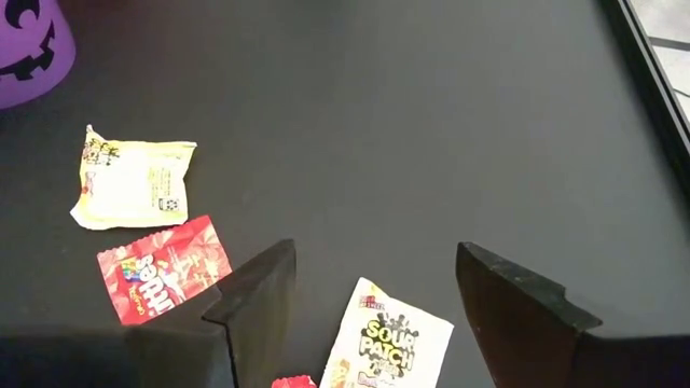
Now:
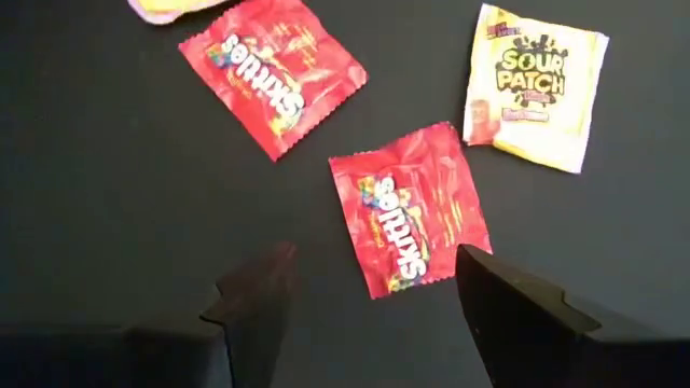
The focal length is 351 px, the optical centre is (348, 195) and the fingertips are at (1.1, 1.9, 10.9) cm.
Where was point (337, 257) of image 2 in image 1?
out of view
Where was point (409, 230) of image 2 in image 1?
out of view
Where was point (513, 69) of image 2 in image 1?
[374, 338]
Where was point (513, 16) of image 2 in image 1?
[382, 293]
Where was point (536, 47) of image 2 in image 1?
[394, 324]
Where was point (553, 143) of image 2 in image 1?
out of view
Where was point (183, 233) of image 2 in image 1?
out of view
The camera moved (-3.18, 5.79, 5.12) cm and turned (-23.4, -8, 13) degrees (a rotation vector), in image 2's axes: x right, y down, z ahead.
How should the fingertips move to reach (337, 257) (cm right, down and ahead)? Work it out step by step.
In image 1: out of view, so can't triangulate
Estimated depth ~ 20.1 cm
Right of the camera = (x - centre x) * depth / focal length = (337 - 348) * 20.1 / 351 = -0.6 cm
Down from the camera = (y - centre y) * depth / focal length = (257 - 195) * 20.1 / 351 = 3.6 cm
Offset = (right, down, depth) - fingertips = (-0.6, 3.6, 20.1) - (1.1, 1.9, 10.9) = (-1.7, 1.7, 9.2) cm
Would closing now pinch that exact spot? no
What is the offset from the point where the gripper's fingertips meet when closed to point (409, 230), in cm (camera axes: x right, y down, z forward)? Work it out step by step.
In image 1: out of view, so can't triangulate
Estimated depth ~ 19.4 cm
Right of the camera = (x - centre x) * depth / focal length = (409 - 348) * 19.4 / 351 = 3.4 cm
Down from the camera = (y - centre y) * depth / focal length = (230 - 195) * 19.4 / 351 = 1.9 cm
Offset = (right, down, depth) - fingertips = (3.4, 1.9, 19.4) - (1.1, 1.9, 10.9) = (2.3, 0.0, 8.5) cm
Would closing now pinch that exact spot? no
